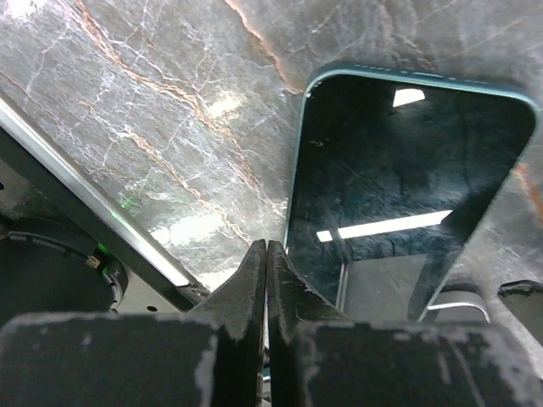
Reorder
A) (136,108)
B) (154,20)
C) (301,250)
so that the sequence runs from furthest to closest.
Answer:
(301,250)
(136,108)
(154,20)

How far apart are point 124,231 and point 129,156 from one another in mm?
49

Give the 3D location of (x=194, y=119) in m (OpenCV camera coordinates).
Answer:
(-0.028, -0.030, 0.132)

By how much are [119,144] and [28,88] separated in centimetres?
3.5

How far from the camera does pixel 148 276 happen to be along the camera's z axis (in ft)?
0.640

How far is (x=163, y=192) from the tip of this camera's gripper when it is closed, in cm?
5.1

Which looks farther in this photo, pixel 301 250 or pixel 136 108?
pixel 301 250

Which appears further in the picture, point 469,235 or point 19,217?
point 19,217

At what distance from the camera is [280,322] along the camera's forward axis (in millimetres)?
73

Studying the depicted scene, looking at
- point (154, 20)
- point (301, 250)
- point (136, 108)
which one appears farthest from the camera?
point (301, 250)

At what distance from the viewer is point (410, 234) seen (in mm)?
147

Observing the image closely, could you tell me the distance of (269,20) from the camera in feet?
0.349

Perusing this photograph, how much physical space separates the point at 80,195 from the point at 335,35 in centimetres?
12.8

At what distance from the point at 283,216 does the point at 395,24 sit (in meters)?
0.086

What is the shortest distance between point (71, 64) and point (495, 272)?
198mm

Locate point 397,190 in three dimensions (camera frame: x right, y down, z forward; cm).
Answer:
(4.6, -0.5, 13.4)

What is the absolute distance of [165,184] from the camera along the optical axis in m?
0.155

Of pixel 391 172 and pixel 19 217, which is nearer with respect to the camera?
pixel 391 172

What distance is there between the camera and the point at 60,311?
5.92 inches

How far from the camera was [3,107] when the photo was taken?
13.6 centimetres

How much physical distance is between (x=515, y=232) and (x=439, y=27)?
0.098 metres

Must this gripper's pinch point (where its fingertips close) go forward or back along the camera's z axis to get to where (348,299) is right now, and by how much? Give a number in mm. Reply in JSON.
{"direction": "forward", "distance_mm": 32}

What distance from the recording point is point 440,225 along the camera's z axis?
0.142 m

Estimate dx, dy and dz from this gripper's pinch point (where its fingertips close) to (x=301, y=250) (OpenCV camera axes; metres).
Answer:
(0.015, 0.002, 0.013)

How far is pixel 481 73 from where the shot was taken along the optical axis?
11.1 centimetres

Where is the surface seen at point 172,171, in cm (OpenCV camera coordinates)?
(-4.0, -1.3, 14.9)

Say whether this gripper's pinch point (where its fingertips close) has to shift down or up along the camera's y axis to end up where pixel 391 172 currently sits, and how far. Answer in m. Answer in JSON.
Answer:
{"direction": "up", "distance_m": 0.030}
